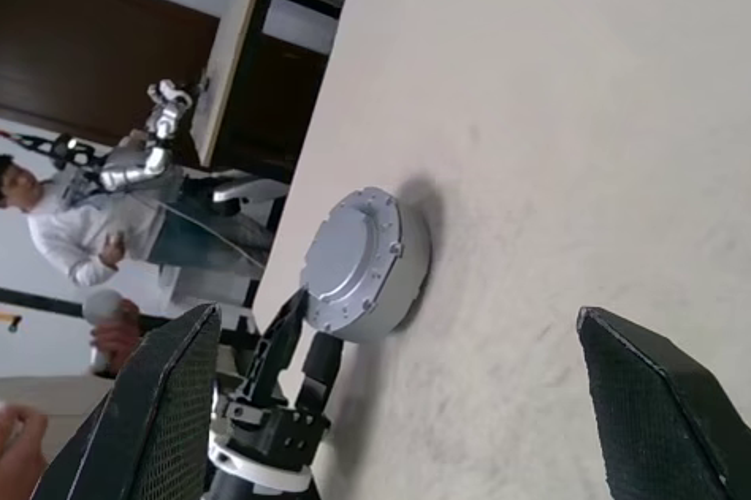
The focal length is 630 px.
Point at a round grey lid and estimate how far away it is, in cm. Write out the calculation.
Location: (355, 250)
Opposite edges: (316, 327), (384, 193)
Apparent size = sqrt((384 - 316)**2 + (327 - 193)**2) = 150 px
Physical size ~ 9.2 cm
Distance = focal length * physical size / apparent size = 630 * 9.2 / 150 = 38.6 cm
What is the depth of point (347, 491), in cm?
38.3
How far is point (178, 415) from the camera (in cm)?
8.2
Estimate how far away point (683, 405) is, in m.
0.07
